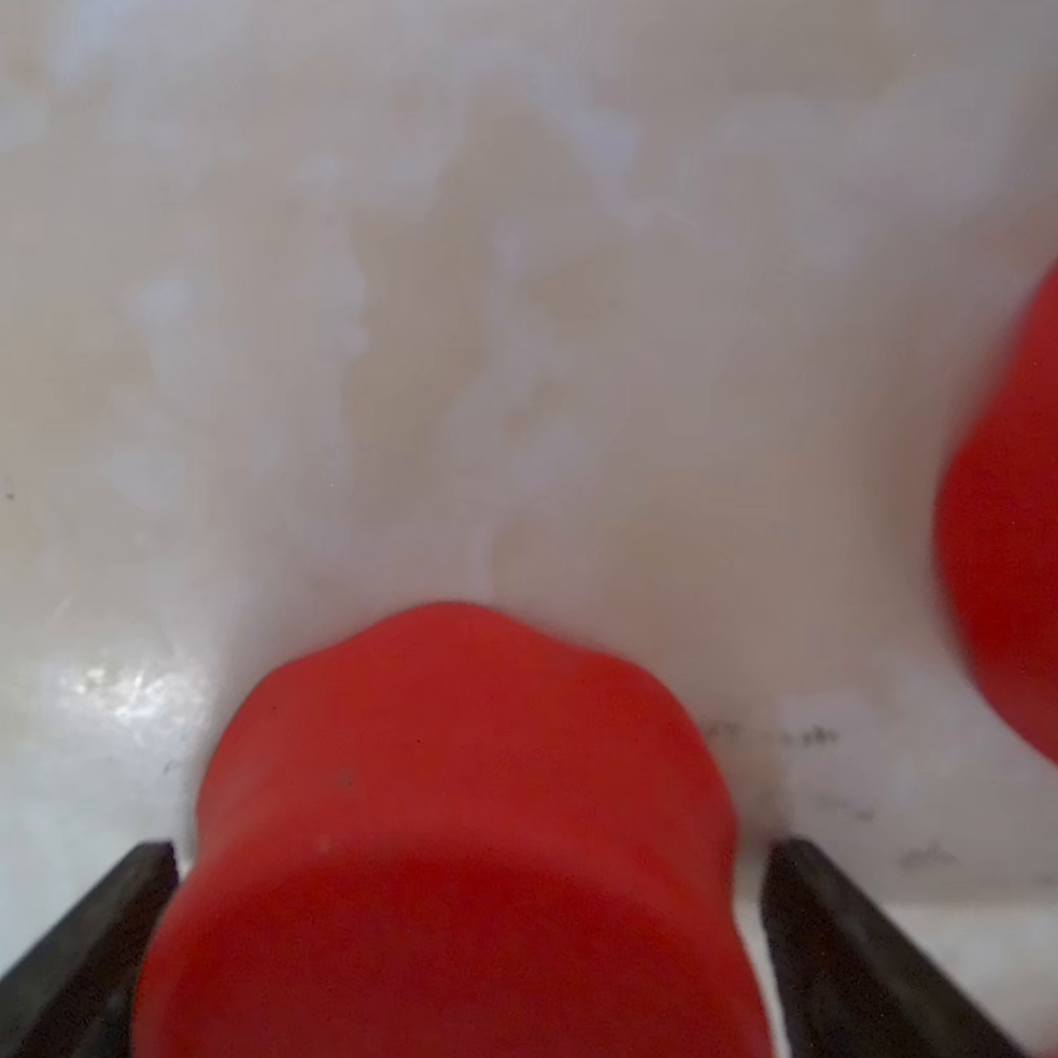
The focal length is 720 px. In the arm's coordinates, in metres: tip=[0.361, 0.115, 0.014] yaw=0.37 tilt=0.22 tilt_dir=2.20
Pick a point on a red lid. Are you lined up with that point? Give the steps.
Red lid: at (442, 962)
Spot straight below the gripper: (473, 897)
Gap right in the image: about -0.001 m
Gap up in the image: about 0.019 m, ignoring height (the point only appears below the landing spot because of the viewpoint)
Image right, in the arm's axes = (cos(yaw), sin(yaw)) = (cos(0.37), sin(0.37)) = (0.932, 0.362)
Image up, in the arm's axes = (-sin(yaw), cos(yaw)) = (-0.362, 0.932)
Move = gap right * image right + gap up * image up = -0.001 * (0.932, 0.362) + 0.019 * (-0.362, 0.932) = (-0.008, 0.017) m
New position = tip + move = (0.361, 0.115) + (-0.008, 0.017) = (0.353, 0.132) m
Length of the move = sqrt((-0.008)^2 + 0.017^2) = 0.019 m
Lined up (within 0.02 m)? 0.019 < 0.02, so yes
